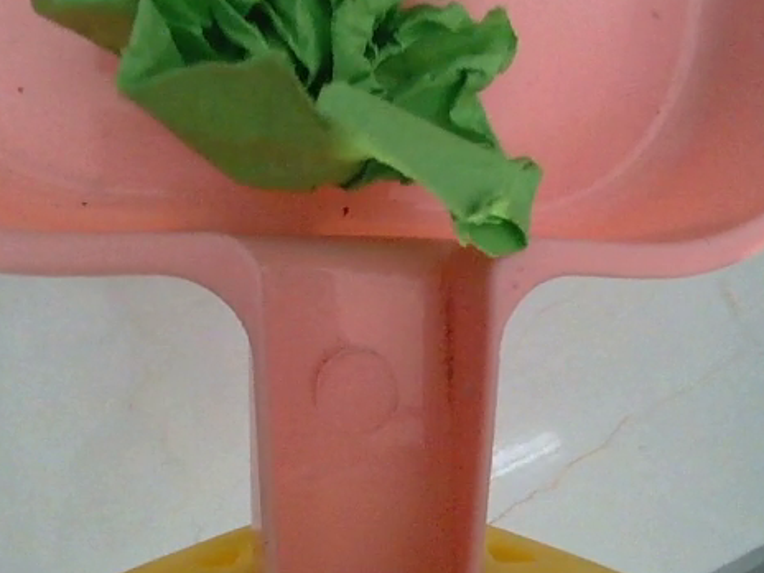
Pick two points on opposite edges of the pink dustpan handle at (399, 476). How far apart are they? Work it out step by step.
Actual size ≈ 2.5 cm
Opposite edges: (256, 476), (488, 476)
Size in the image = 488 − 256 = 232 px
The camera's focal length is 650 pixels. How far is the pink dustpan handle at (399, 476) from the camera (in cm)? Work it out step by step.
Distance from the camera = focal length × actual size ÷ size in the image = 650 × 2.5 ÷ 232 = 7.0 cm
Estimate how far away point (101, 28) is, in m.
0.086
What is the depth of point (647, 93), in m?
0.109
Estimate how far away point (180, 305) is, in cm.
23.4
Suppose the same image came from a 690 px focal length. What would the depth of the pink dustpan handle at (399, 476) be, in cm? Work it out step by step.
Distance from the camera = focal length × actual size ÷ size in the image = 690 × 2.5 ÷ 232 = 7.4 cm
